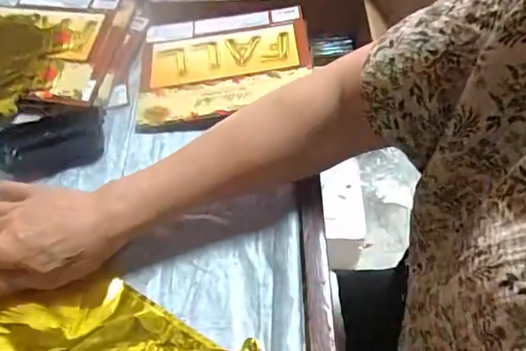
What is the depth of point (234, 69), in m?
0.516
